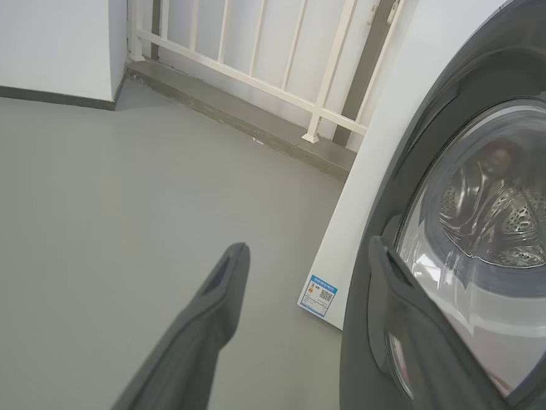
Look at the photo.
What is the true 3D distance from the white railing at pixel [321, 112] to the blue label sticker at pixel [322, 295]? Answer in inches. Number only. 31.9
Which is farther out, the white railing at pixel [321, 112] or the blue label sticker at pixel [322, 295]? white railing
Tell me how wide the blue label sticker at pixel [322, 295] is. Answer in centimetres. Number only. 6.6
